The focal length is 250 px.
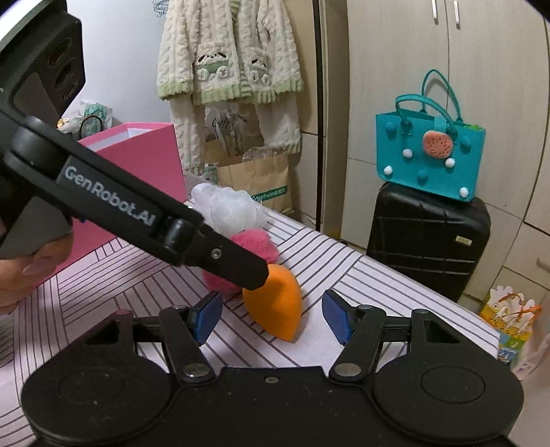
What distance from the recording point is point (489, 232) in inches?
18.91

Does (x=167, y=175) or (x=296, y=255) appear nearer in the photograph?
(x=296, y=255)

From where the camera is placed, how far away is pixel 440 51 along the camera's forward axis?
0.47 meters

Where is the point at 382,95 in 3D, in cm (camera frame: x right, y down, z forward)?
(36.5, -47.4, 68.6)

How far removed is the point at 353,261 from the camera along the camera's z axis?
0.738 feet

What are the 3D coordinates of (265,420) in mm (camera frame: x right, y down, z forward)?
(-1, 35, 41)

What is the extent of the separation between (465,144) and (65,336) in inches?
30.78

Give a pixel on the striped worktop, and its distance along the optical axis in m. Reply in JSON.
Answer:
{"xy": [360, 274], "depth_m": 0.211}

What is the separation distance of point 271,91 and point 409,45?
56.5 cm

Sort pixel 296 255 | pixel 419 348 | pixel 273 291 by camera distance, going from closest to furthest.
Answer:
1. pixel 419 348
2. pixel 273 291
3. pixel 296 255

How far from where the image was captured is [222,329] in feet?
0.57

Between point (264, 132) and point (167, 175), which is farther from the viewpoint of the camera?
point (264, 132)

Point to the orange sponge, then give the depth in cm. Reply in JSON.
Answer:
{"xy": [273, 304], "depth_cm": 15.1}

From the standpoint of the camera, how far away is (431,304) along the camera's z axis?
0.576 feet

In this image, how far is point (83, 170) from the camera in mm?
62

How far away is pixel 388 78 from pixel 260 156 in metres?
0.63

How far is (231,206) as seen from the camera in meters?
0.23

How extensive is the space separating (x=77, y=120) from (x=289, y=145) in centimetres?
105.9

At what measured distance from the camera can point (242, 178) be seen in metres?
1.05
